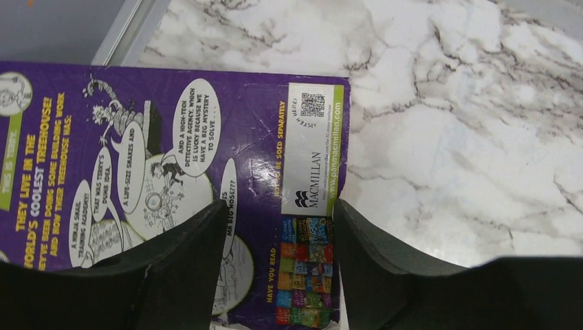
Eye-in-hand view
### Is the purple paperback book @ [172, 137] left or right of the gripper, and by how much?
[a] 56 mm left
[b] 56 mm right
[a] 56 mm left

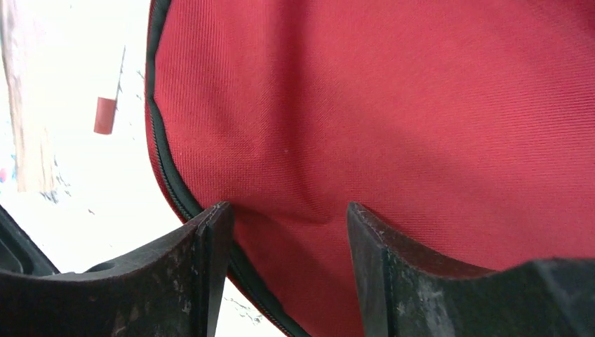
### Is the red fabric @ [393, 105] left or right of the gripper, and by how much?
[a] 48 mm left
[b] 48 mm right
[b] 48 mm right

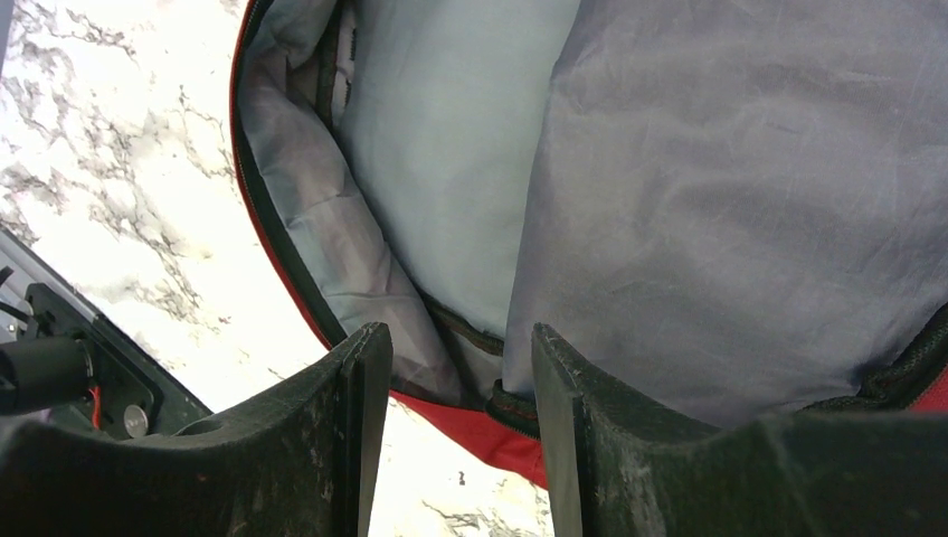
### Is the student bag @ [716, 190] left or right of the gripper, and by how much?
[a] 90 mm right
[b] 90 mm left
[a] 90 mm right

